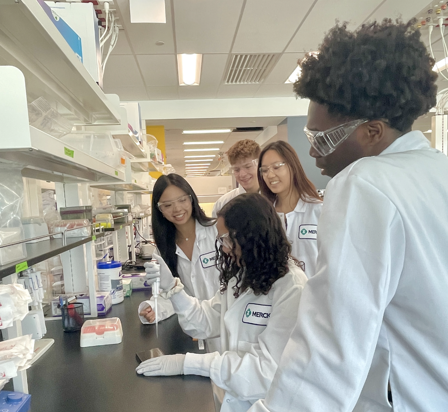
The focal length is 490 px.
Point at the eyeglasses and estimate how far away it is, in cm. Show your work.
Location: (331, 136)
Endpoints: (311, 144), (368, 120)
Size in pixels = √((368 − 311)² + (144 − 120)²) = 62 px
True size ≈ 14.7 cm
Distance from the camera = focal length × true size / size in pixels = 490 × 14.7 / 62 = 116.2 cm
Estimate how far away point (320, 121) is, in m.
1.178
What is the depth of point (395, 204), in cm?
100.8
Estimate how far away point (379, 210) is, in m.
1.013
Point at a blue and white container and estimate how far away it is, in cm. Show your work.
Location: (111, 279)
Endpoints: (105, 262), (117, 302)
Size in pixels = √((117 − 105)² + (302 − 262)²) = 42 px
True size ≈ 20.3 cm
Distance from the camera = focal length × true size / size in pixels = 490 × 20.3 / 42 = 236.8 cm
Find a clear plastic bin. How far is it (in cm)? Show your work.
Location: (96, 146)
Endpoints: (65, 134), (125, 159)
Size in pixels = √((125 − 65)² + (159 − 134)²) = 65 px
True size ≈ 28.4 cm
Distance from the camera = focal length × true size / size in pixels = 490 × 28.4 / 65 = 214.1 cm
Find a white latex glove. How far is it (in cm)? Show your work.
Location: (162, 365)
Endpoints: (135, 370), (183, 362)
Size in pixels = √((183 − 135)² + (370 − 362)²) = 49 px
True size ≈ 15.6 cm
Distance from the camera = focal length × true size / size in pixels = 490 × 15.6 / 49 = 156.0 cm
